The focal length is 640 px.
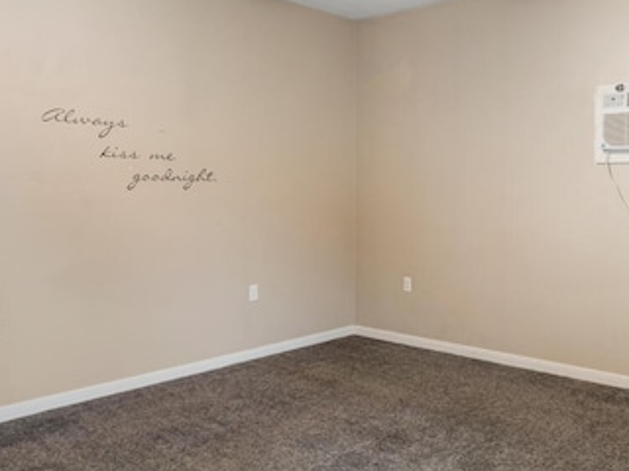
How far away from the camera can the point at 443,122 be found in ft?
14.9

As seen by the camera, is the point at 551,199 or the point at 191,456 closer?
the point at 191,456

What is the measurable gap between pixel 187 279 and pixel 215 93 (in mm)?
1210

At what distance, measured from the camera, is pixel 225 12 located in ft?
13.9

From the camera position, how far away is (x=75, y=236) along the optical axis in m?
3.72

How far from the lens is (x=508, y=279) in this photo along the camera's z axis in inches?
167

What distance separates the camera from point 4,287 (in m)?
3.48

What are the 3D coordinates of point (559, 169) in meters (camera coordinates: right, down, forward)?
(1.55, -0.41, 3.91)

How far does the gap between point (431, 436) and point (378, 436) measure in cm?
25

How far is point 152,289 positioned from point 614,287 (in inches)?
109

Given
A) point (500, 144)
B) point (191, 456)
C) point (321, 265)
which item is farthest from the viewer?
point (321, 265)

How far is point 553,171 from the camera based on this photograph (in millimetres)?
3941

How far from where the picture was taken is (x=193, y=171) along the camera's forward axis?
4179mm

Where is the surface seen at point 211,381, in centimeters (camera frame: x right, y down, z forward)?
(-60, 86, 407)

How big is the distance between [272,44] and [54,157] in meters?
1.69

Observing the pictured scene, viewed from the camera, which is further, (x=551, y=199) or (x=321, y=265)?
(x=321, y=265)

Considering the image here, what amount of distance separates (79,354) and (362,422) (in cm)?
161

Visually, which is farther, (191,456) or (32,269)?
(32,269)

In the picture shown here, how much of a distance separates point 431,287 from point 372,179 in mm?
975

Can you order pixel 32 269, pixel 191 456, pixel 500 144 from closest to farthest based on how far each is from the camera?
pixel 191 456 → pixel 32 269 → pixel 500 144

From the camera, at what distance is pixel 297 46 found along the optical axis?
15.3 feet

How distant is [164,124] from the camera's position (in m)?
4.02

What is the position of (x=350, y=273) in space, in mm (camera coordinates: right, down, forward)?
(306, 295, 5202)
